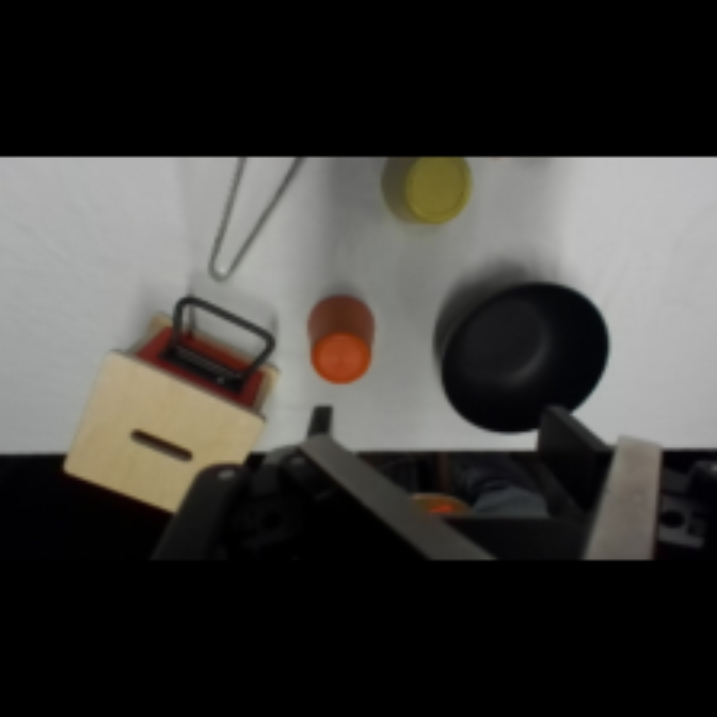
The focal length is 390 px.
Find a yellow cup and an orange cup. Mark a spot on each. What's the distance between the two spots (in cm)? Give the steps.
Yellow cup: at (420, 190), depth: about 31.5 cm
Orange cup: at (340, 331), depth: about 37.3 cm
Gap across the image: about 12.9 cm
Depth gap = 37.3 - 31.5 = 5.8 cm
Distance = sqrt(gap across the image^2 + depth gap^2) = sqrt(12.9^2 + 5.8^2) = 14.1 cm
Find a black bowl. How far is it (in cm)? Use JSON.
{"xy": [529, 350], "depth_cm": 47.0}
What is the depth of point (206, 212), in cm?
39.5
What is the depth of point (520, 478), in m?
0.99
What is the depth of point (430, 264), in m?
0.43
